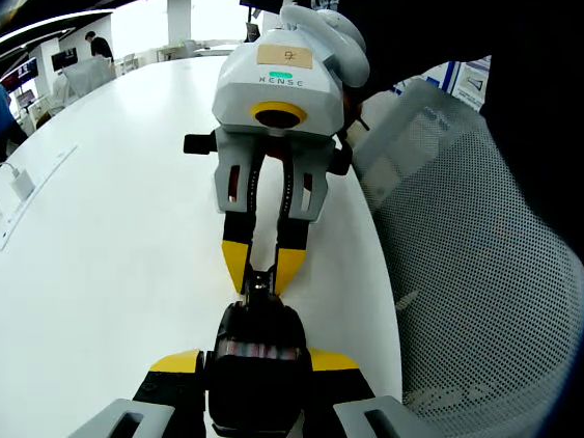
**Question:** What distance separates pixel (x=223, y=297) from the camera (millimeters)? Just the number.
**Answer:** 174

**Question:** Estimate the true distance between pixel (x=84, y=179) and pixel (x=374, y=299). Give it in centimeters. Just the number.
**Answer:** 45

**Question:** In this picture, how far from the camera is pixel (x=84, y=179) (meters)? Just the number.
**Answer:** 0.24

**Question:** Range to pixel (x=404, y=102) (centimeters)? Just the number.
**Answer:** 30

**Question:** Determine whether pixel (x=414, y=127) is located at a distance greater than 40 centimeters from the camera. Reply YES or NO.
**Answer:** NO

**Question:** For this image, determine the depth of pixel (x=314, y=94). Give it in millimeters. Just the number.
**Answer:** 82

